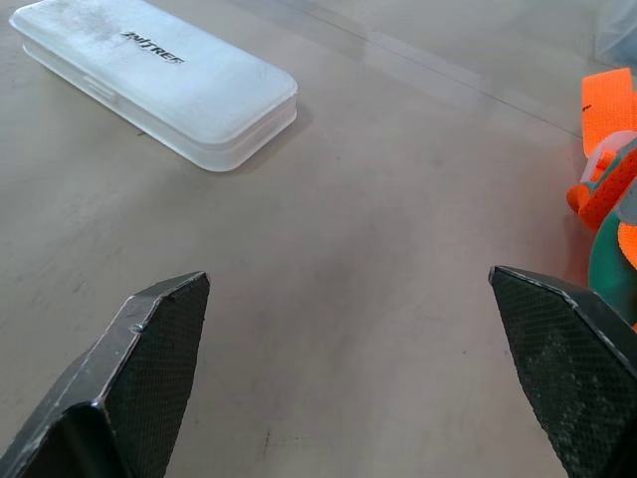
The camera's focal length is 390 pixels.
What's the camera's distance to the box at (160, 81)? No need to be exact. Don't use digits.
one hundred eighty-eight millimetres
Where along the depth axis is the spot at (422, 133), counting from the camera? No need to be exact. Don't use digits.
two hundred twenty-eight millimetres
Estimate the distance from the camera to the spot at (142, 364). No need to be exact. Don't use digits.
sixty-six millimetres
Judge whether the spot at (421, 66) lies more than 500 millimetres away from the camera. Yes or no?
no
What's the z-distance of the spot at (344, 119) from the camera? No need to be exact. Don't use digits.
two hundred twenty-six millimetres
In terms of distance from the camera, by what margin does the spot at (190, 126) exceed the spot at (568, 300)? No need to be exact. Don't use digits.
one hundred two millimetres
Report the depth value at the spot at (163, 152). No need to be exact. Don't use digits.
one hundred ninety-three millimetres
If you stretched a string from the spot at (142, 364) straight to the box at (160, 81), how long would it be? No need to be exact. Don't use digits.
one hundred sixty-two millimetres
